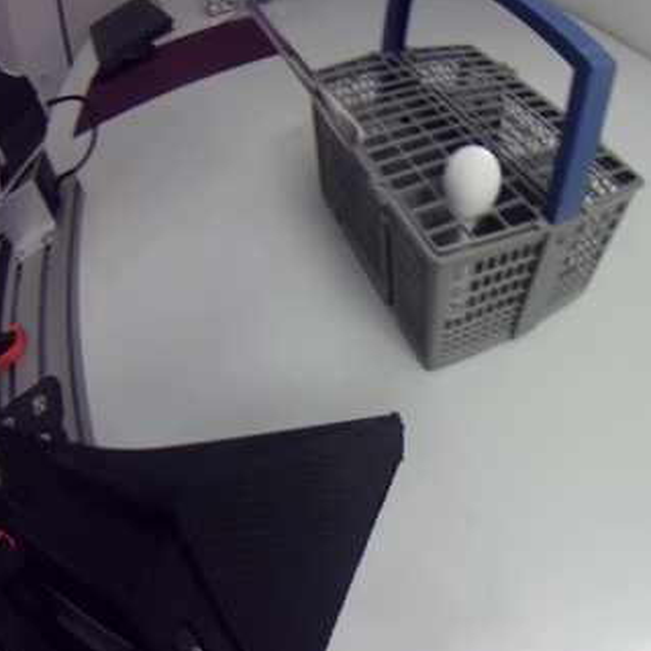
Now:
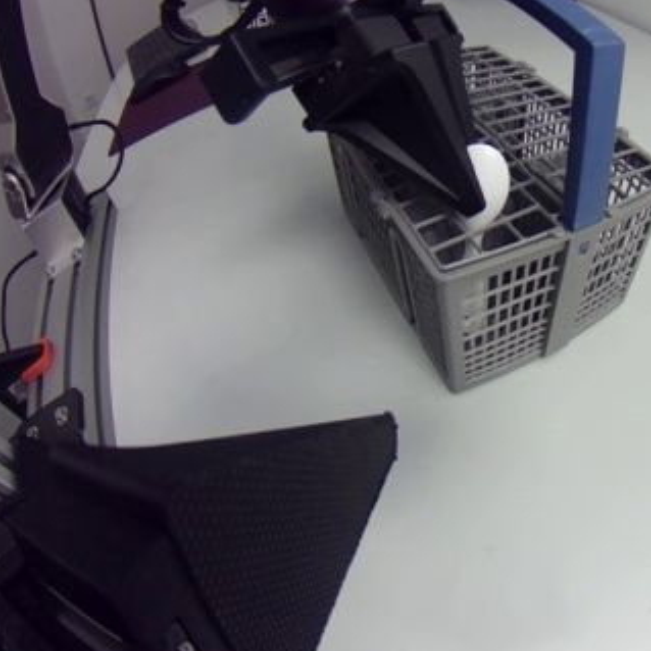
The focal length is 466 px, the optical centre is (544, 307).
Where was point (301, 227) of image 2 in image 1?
[275, 211]
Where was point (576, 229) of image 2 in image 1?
[556, 222]
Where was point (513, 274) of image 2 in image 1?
[497, 260]
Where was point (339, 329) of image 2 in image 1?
[318, 311]
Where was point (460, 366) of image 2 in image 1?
[438, 344]
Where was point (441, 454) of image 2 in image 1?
[420, 429]
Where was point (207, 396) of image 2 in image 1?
[186, 377]
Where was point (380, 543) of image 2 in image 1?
hidden
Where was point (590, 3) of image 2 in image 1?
[554, 0]
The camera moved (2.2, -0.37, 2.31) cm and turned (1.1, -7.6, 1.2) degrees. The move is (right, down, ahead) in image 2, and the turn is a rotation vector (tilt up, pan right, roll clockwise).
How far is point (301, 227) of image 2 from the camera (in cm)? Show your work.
Same point in image 1: (275, 211)
Lens distortion: too large to triangulate
Estimated depth ≈ 35.9 cm
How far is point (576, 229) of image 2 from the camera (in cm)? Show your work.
Same point in image 1: (556, 222)
Lens distortion: small
Corrected for the turn = (556, 222) rotated by (-1.1, 7.6, -1.2) degrees = (617, 229)
Disparity in x = 617 - 576 = 41 px
Pixels from centre = 617 - 544 = 73 px
Depth = (focal length × move right - pixels from centre × move ahead) / disparity = (466 × 2.2 - 73 × 2.31) / 41 = (1025.2 - 168.63) / 41 = 856.57 / 41 = 20.9 cm
